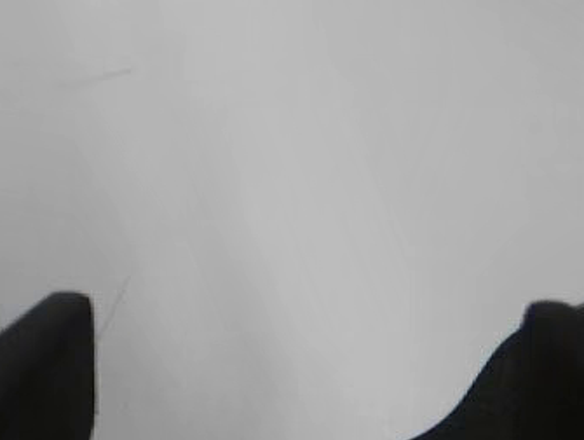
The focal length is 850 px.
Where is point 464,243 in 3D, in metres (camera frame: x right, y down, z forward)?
(0.072, 0.010, 0.359)

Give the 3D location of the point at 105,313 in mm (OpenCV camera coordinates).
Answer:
(-76, 38, 352)

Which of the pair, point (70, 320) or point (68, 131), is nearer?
point (70, 320)

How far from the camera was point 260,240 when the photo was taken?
36.1 centimetres

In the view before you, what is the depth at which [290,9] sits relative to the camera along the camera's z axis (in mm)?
400

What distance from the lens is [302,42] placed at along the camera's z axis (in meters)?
0.39

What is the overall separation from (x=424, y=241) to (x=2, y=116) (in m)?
0.19

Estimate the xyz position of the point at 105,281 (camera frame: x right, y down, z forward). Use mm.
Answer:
(-77, 25, 357)

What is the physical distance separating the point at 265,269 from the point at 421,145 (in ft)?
0.29

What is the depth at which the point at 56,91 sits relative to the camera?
1.268 ft

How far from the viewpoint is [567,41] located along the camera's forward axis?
15.35 inches

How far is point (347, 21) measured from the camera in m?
0.40

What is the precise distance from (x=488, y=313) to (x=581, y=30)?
0.469 ft

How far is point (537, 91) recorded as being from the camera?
0.38 m

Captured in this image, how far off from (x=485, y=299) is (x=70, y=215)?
17.7cm

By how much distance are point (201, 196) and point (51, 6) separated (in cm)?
12.3

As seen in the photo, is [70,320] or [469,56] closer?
[70,320]

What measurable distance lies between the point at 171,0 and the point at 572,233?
210mm

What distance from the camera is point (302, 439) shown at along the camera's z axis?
0.33 meters

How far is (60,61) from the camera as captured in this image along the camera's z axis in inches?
15.43

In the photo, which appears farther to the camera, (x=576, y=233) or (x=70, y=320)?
(x=576, y=233)
